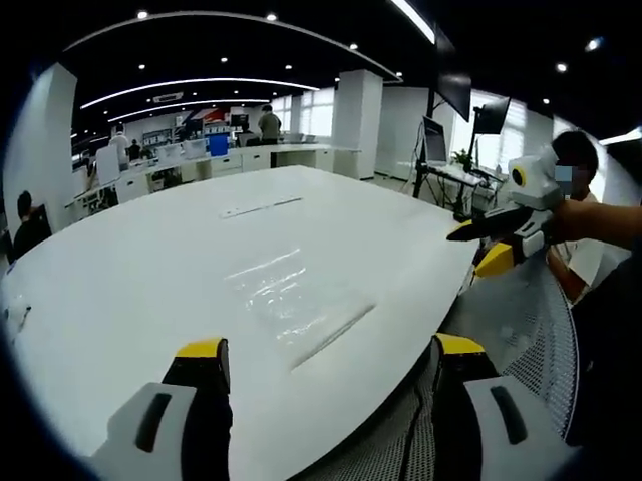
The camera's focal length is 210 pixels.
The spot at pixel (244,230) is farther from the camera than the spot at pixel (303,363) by 28 cm.
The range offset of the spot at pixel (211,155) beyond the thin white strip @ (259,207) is 140 cm.
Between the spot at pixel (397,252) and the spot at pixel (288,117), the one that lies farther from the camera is the spot at pixel (288,117).
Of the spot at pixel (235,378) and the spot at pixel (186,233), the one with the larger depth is the spot at pixel (186,233).
